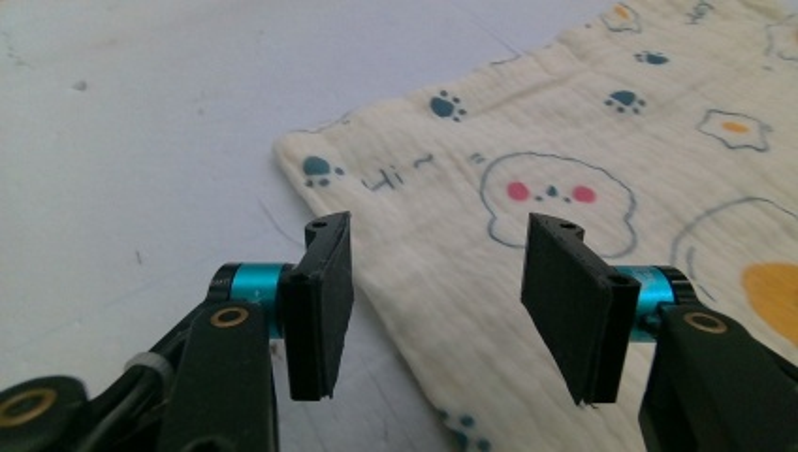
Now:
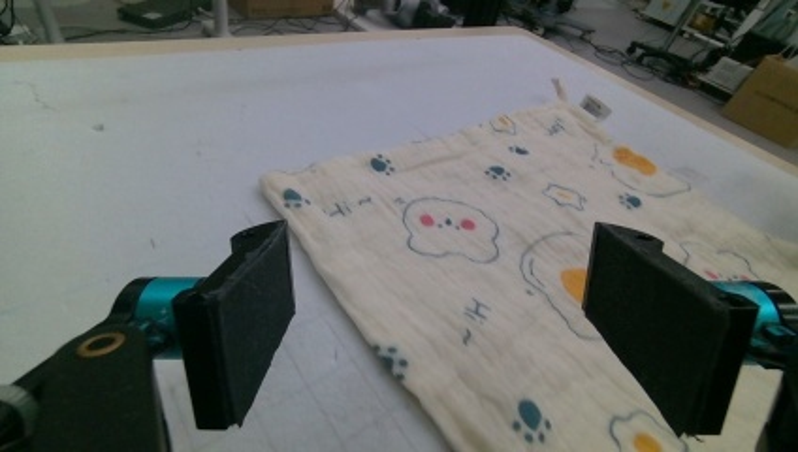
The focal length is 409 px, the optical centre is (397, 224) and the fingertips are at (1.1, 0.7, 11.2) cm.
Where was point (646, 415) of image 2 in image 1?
out of view
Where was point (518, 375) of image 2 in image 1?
out of view
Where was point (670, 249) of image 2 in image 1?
out of view
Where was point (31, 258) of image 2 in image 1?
out of view
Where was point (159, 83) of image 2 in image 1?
[154, 14]
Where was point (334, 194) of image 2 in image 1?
[377, 155]
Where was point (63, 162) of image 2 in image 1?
[36, 142]
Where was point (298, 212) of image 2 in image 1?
[325, 193]
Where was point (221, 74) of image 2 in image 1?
out of view
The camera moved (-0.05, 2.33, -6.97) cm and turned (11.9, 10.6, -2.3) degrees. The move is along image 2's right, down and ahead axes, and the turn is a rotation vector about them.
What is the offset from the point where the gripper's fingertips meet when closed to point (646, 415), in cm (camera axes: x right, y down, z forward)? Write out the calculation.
In image 1: out of view, so can't triangulate
Depth ≈ 17.0 cm
Right of the camera ≈ 10.5 cm
Down from the camera ≈ 8.0 cm
Offset = (right, down, depth) - fingertips = (10.5, 8.0, 17.0) - (1.1, 0.7, 11.2) = (9.4, 7.3, 5.8) cm
Would closing now pinch that exact spot? no
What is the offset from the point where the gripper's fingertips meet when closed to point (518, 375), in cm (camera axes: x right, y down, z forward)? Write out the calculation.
In image 1: out of view, so can't triangulate
Depth ≈ 17.0 cm
Right of the camera = (x - centre x) · depth / focal length = (518 - 397) · 17.0 / 409 = 5.0 cm
Down from the camera = (y - centre y) · depth / focal length = (375 - 224) · 17.0 / 409 = 6.3 cm
Offset = (right, down, depth) - fingertips = (5.0, 6.3, 17.0) - (1.1, 0.7, 11.2) = (3.9, 5.6, 5.8) cm
Would closing now pinch that exact spot? no
